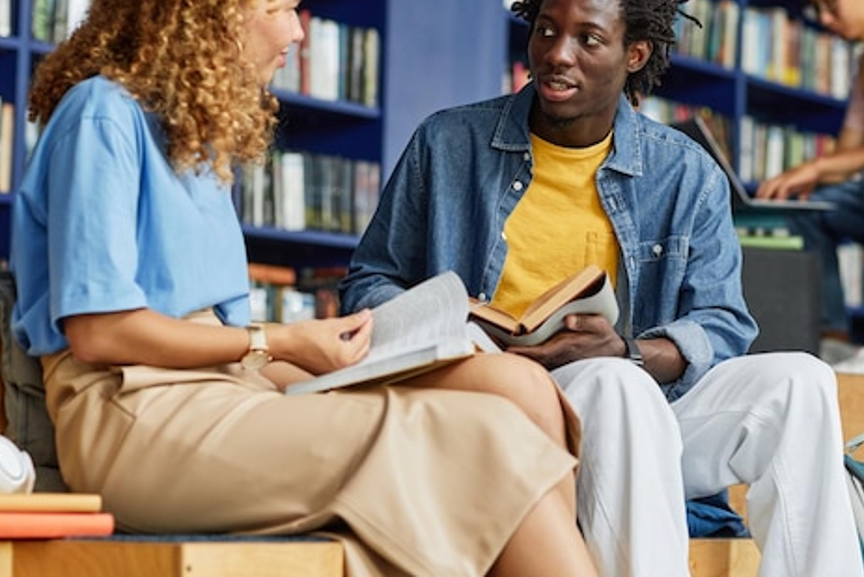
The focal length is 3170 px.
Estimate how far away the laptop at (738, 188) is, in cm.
628.6
